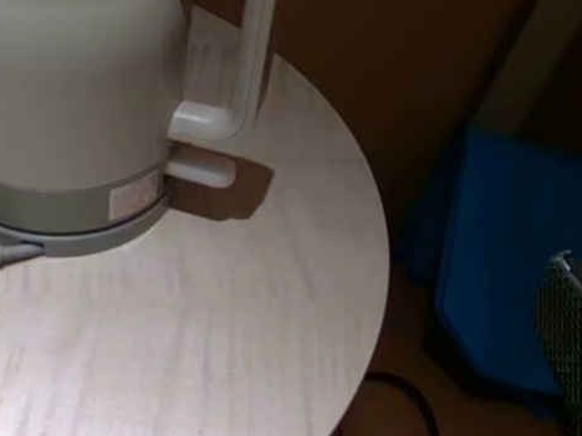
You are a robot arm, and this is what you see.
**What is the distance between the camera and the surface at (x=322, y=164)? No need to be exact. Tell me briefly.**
Somewhere near 51 centimeters.

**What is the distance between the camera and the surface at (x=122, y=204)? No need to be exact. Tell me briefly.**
Somewhere near 42 centimeters.

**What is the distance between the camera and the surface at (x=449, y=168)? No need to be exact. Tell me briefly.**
Somewhere near 83 centimeters.

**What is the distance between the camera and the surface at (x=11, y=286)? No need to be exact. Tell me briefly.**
Somewhere near 41 centimeters.

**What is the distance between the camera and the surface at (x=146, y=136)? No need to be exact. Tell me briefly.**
Somewhere near 40 centimeters.

